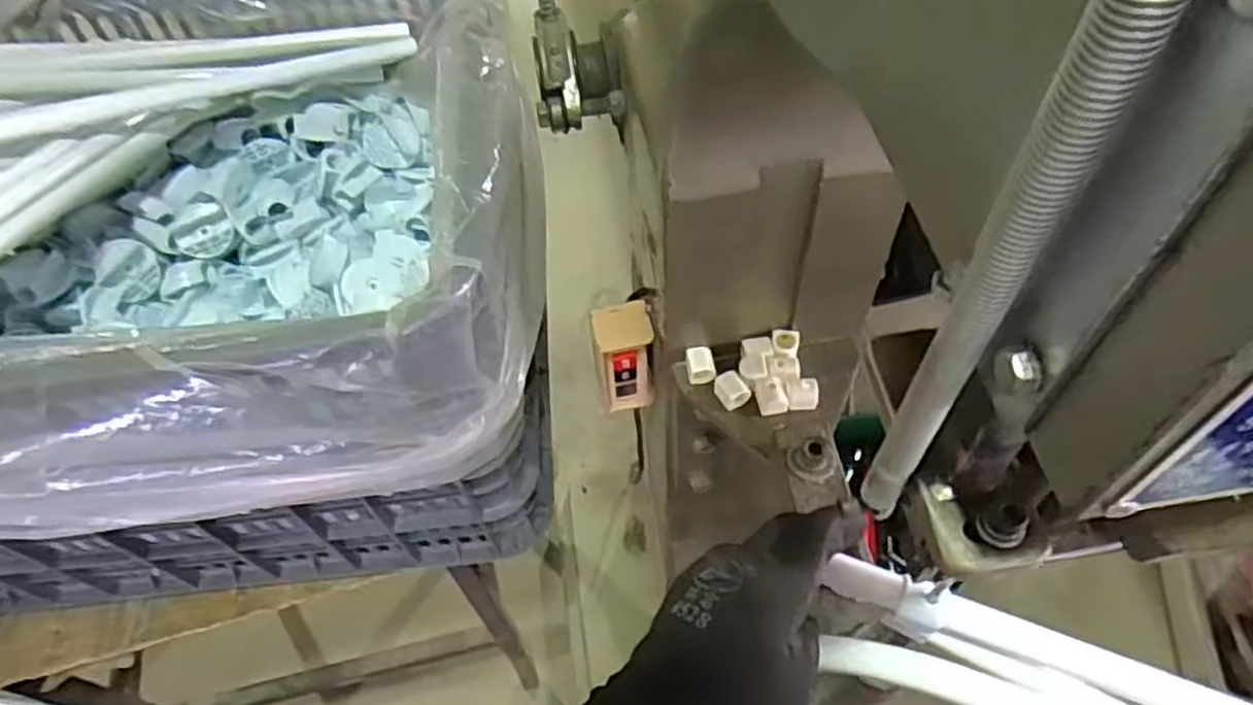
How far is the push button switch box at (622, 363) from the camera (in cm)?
70.5
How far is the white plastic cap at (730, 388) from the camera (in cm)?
60.1
